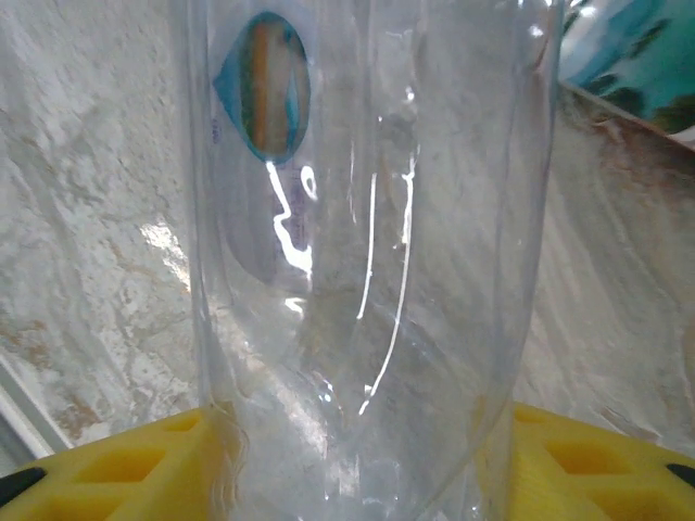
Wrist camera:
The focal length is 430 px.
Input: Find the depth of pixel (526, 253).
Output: about 15.6 cm
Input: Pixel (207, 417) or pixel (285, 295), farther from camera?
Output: pixel (285, 295)
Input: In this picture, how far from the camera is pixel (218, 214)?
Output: about 16.7 cm
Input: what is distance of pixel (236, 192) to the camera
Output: about 16.5 cm
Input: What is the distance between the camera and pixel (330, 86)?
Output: about 15.6 cm
